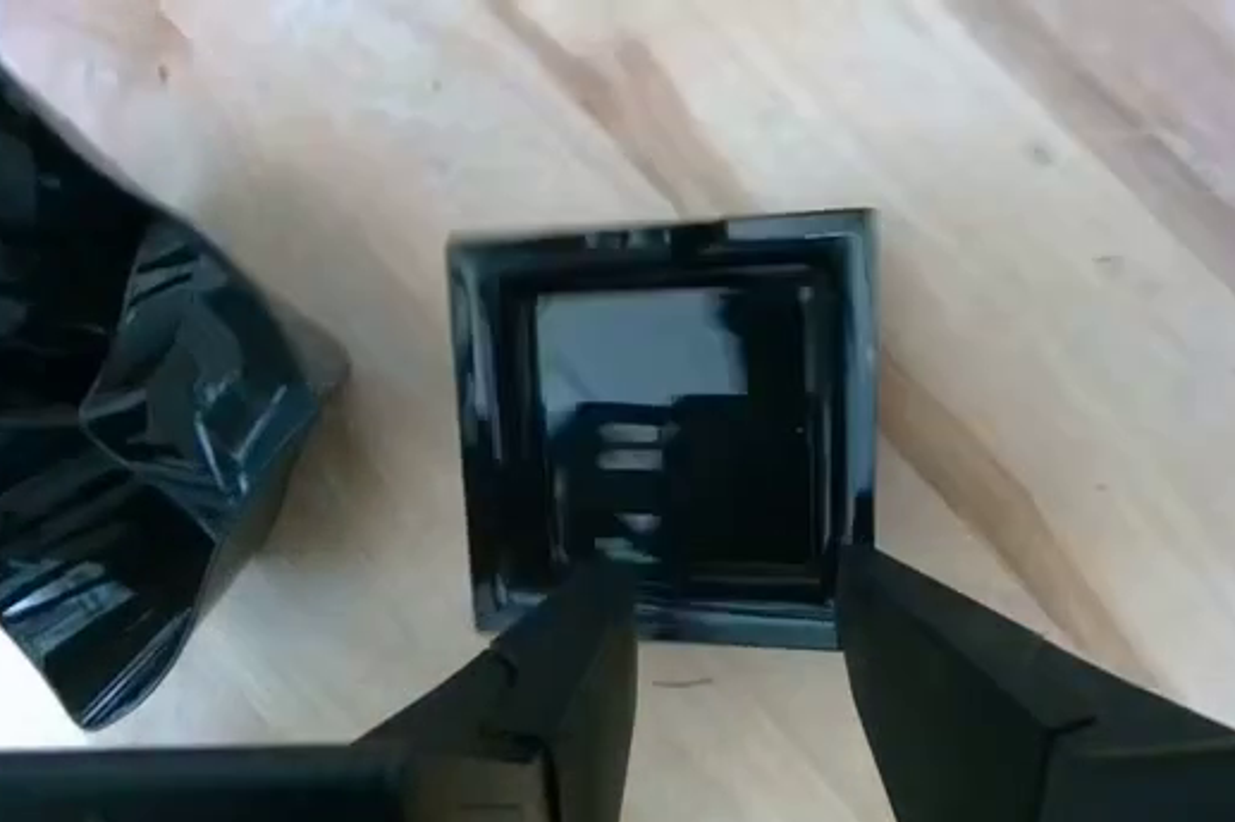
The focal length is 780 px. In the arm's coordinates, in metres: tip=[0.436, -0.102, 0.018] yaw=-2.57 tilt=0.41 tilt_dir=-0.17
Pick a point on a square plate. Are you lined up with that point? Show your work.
Square plate: pixel (665, 416)
Where the gripper would land: (740, 561)
Error right in the picture ≈ -0.011 m
Error up in the picture ≈ 0.022 m
Picture right, in the arm's axes = (cos(yaw), sin(yaw)) = (cos(-2.57), sin(-2.57)) = (-0.841, -0.541)
Picture up, in the arm's axes = (-sin(yaw), cos(yaw)) = (0.541, -0.841)
Move = error right * picture right + error up * picture up = -0.011 * (-0.841, -0.541) + 0.022 * (0.541, -0.841) = (0.021, -0.013) m
New position = tip + move = (0.436, -0.102) + (0.021, -0.013) = (0.457, -0.115) m
Length of the move = sqrt(0.021^2 + (-0.013)^2) = 0.025 m
Lined up (within 0.02 m)? 0.025 >= 0.02, so no
